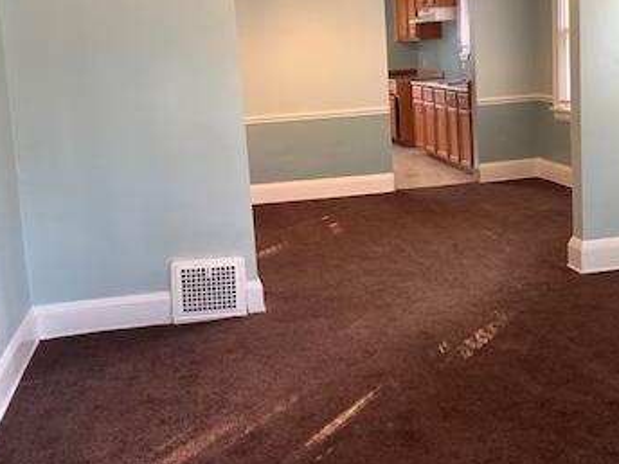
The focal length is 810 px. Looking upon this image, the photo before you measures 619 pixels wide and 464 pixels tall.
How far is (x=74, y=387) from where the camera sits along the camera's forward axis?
11.4ft

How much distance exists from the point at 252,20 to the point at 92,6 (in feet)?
10.8

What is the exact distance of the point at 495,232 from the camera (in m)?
5.58

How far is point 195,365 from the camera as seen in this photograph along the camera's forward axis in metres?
3.60

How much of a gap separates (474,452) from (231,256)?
1881 mm

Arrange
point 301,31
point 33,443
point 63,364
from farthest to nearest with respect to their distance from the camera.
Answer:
point 301,31 > point 63,364 > point 33,443

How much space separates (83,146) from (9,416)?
1350 mm

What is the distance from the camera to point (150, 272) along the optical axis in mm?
4176

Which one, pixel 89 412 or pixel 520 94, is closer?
pixel 89 412

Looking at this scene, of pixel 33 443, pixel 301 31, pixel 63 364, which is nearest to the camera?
pixel 33 443

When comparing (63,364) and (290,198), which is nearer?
(63,364)

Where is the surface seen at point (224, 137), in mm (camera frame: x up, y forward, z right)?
(476, 4069, -427)

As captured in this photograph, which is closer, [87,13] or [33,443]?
[33,443]

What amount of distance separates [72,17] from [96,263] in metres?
1.21

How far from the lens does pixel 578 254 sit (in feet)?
14.8

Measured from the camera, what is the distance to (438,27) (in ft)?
32.8

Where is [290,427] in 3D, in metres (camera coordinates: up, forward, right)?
(-0.70, 2.97, -0.07)

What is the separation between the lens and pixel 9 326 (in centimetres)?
357

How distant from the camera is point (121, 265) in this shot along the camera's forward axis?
415 cm

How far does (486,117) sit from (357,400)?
4.93m

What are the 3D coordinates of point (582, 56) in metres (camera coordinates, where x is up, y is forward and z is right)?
(0.94, 4.22, 1.46)

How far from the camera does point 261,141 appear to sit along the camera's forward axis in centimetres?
725

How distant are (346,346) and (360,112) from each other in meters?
3.96
